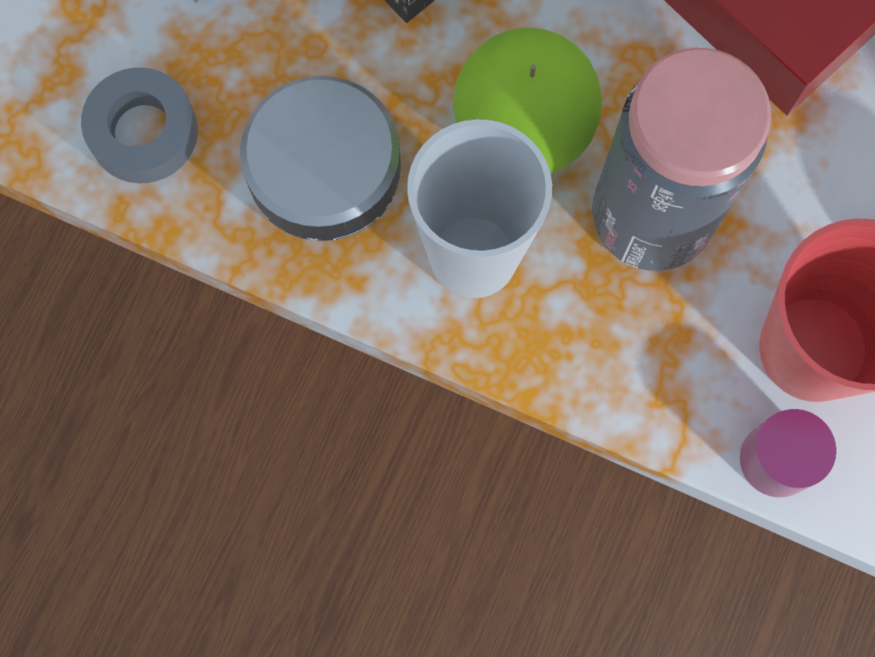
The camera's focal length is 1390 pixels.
**Question:** If you measured from the camera, how much farther would the spot at (825,655) be than the cylinder located at (788,453)?
Options: 110 centimetres | 65 centimetres
**Answer:** 65 centimetres

**Question:** If you measured from the camera, how much farther would the spot at (375,483) be than the spot at (823,398)?
Options: 31 centimetres | 68 centimetres
**Answer:** 68 centimetres

**Question:** How far does the camera sit from the can located at (321,157)?
Options: 135 centimetres | 73 centimetres
**Answer:** 73 centimetres

**Question:** Is the cup located at (478,203) less than 40 centimetres out from the lens?
Options: Yes | No
**Answer:** No

